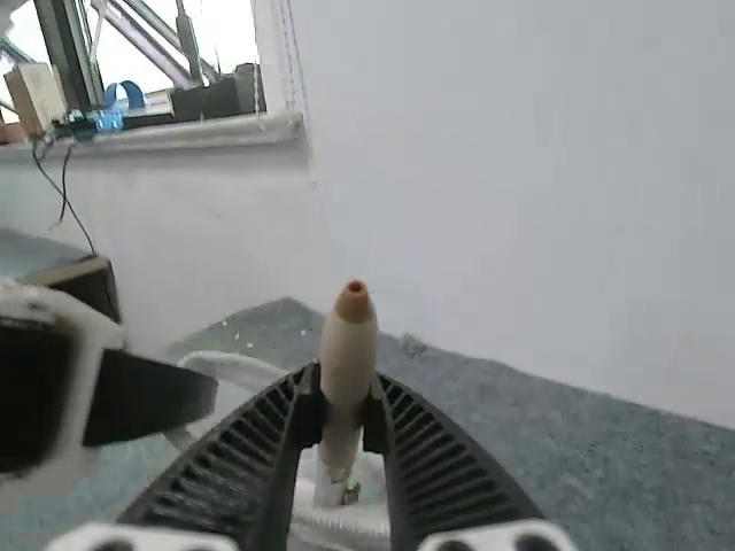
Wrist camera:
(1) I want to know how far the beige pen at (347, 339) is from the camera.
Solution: 10.8 centimeters.
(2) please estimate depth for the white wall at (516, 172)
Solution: 46.7 centimeters.
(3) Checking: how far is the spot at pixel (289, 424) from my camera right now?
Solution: 10.5 centimeters.
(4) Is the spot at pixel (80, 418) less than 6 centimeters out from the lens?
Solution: Nope.
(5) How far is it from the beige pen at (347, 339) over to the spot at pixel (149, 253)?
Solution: 104.4 centimeters.
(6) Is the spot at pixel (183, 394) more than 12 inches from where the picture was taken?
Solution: Nope.
